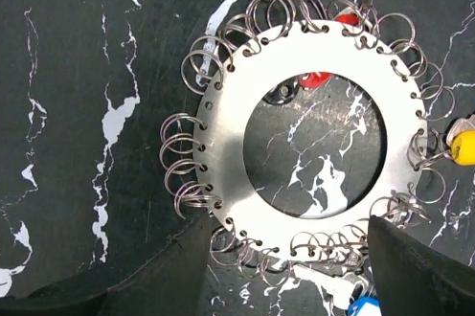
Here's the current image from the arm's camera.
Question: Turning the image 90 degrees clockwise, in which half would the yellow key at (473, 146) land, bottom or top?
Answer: bottom

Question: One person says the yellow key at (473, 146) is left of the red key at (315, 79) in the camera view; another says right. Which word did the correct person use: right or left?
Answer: right

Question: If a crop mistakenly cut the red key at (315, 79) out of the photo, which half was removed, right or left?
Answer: right

